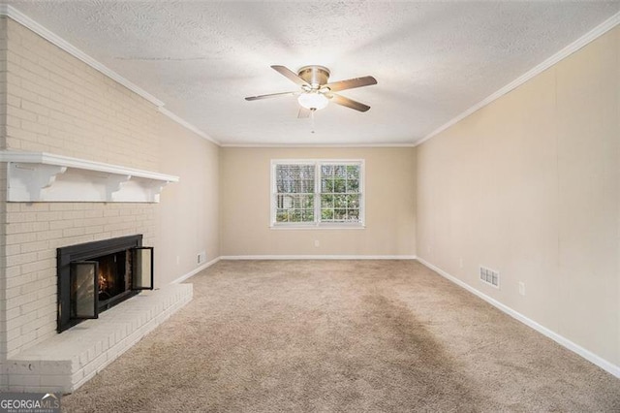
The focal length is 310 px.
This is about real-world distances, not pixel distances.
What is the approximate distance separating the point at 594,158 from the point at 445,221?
290 centimetres

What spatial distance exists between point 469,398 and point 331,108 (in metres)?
3.45

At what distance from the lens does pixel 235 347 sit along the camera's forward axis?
2697 mm

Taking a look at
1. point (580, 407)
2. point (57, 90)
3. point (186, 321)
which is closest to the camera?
point (580, 407)

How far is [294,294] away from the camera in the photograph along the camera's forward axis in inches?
168

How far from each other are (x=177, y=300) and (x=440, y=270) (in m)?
4.20

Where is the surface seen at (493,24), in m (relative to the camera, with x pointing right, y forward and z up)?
(1.30, 2.22, 1.29)

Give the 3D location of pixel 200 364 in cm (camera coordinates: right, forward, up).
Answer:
(-85, 242, -121)

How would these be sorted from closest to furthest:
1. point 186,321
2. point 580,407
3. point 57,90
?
point 580,407
point 57,90
point 186,321

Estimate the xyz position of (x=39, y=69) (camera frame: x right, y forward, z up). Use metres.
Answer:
(-2.01, 2.32, 1.02)

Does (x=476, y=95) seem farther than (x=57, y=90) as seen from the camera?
Yes

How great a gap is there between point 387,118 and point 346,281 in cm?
259

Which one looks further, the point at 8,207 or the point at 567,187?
the point at 567,187

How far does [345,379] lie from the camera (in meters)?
2.20

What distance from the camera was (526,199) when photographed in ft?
10.4

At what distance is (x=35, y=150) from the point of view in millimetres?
2285

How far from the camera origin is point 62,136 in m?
2.53

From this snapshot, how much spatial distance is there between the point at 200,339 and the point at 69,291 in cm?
113

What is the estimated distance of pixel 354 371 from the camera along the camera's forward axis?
2297 mm

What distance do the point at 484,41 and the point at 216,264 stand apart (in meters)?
5.61

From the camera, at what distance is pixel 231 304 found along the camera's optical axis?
12.5ft

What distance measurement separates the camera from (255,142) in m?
6.57

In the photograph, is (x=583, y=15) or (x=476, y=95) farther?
(x=476, y=95)
